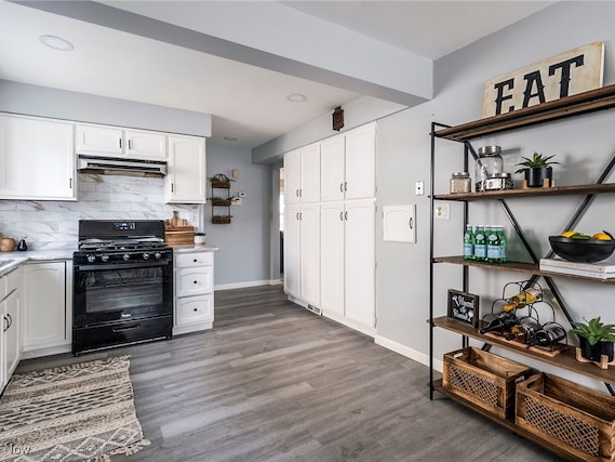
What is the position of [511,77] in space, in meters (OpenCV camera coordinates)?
(1.29, -0.97, 2.15)

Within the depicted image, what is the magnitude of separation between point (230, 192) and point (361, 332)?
336 cm

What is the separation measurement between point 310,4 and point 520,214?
5.92ft

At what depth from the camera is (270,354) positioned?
310cm

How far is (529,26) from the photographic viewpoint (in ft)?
6.87

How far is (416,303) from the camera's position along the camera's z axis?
2.89 m

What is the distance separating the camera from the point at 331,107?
3743 millimetres

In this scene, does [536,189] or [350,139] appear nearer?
[536,189]

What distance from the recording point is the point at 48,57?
266cm

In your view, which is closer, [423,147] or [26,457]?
[26,457]

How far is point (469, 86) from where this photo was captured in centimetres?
245

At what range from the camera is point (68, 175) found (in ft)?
11.2

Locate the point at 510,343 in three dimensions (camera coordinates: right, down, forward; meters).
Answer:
(1.13, 0.62, 1.89)

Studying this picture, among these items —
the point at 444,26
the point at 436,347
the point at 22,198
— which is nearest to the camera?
the point at 444,26

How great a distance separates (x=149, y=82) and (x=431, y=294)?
116 inches

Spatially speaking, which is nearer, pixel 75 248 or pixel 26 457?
pixel 26 457

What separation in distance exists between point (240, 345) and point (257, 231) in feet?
9.90

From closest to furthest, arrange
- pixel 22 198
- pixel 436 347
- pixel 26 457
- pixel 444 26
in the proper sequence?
pixel 26 457 < pixel 444 26 < pixel 436 347 < pixel 22 198

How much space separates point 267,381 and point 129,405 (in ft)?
3.01

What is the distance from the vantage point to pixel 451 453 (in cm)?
178

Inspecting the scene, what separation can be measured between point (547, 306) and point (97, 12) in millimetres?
2825

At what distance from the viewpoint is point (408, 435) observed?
193 cm

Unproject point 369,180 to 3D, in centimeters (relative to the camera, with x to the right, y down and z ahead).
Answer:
(61, -50, 342)
